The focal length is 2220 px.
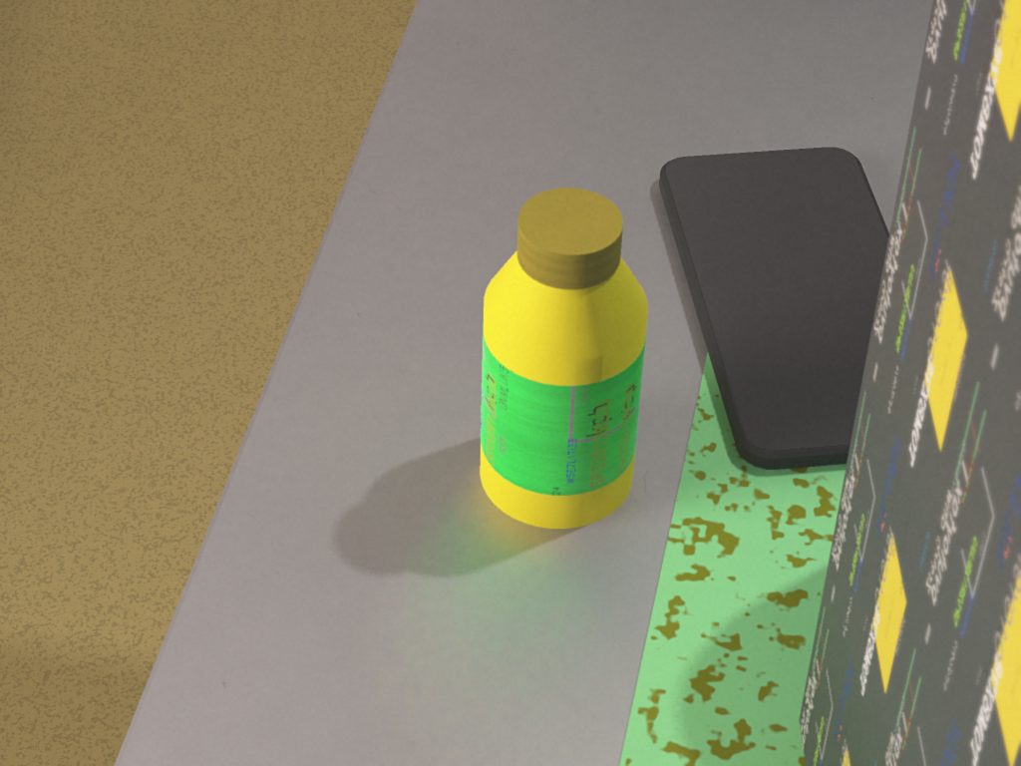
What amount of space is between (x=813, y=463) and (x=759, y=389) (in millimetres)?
32

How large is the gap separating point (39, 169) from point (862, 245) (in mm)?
1585

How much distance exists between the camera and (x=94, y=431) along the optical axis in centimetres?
196.6

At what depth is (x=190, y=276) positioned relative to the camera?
2.118 metres

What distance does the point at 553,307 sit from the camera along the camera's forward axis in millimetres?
632

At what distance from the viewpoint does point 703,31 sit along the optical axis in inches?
34.63

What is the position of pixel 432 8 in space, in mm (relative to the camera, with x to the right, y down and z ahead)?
(-31, -150, 886)

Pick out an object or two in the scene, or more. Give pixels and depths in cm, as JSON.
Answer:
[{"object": "phone", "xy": [782, 291], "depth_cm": 75.4}]

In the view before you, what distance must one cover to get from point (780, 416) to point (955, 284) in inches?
10.65

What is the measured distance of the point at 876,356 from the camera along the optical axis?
0.521m

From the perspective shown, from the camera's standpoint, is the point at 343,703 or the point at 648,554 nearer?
the point at 343,703

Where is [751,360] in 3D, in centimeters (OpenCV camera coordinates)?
(7.9, -0.7, 72.9)

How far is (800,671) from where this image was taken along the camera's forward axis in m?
0.646

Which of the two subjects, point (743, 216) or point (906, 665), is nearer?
point (906, 665)

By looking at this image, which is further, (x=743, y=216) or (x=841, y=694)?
(x=743, y=216)

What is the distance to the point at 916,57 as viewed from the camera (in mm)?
870

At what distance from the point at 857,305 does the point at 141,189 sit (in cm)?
155.0

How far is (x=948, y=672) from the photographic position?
1.464 feet
